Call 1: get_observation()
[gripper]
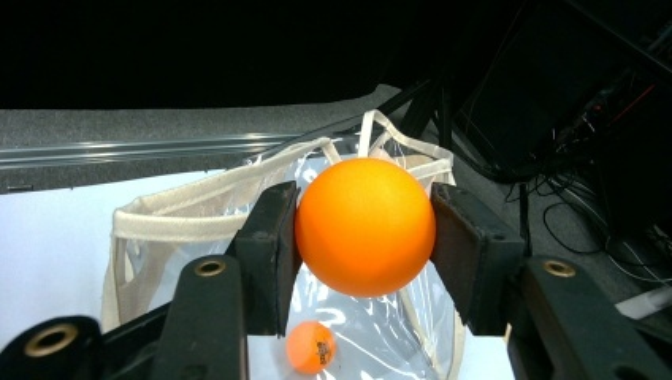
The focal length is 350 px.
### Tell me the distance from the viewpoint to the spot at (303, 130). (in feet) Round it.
The camera is 5 feet from the spot at (303, 130).

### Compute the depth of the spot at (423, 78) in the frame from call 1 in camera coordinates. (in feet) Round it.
The depth is 5 feet.

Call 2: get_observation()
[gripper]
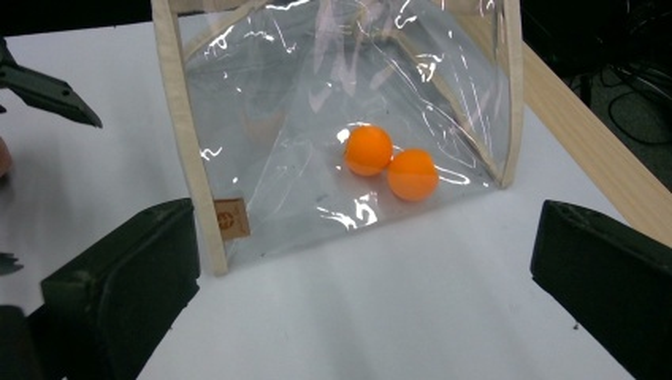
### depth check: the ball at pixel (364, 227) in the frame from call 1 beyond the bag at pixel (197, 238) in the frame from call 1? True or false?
False.

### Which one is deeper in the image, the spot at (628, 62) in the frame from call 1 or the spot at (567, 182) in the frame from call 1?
The spot at (567, 182) in the frame from call 1 sits farther back.

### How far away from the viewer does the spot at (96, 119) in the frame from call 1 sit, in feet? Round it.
Roughly 4 feet from the viewpoint.

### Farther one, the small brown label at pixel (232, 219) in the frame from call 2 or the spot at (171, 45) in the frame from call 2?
It's the small brown label at pixel (232, 219) in the frame from call 2.

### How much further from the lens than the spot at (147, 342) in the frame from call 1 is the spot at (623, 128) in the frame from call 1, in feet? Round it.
I'd say 5 feet.

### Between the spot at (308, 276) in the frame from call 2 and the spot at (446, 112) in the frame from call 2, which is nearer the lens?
The spot at (308, 276) in the frame from call 2 is closer.

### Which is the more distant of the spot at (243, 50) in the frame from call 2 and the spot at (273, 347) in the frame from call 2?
It would be the spot at (243, 50) in the frame from call 2.

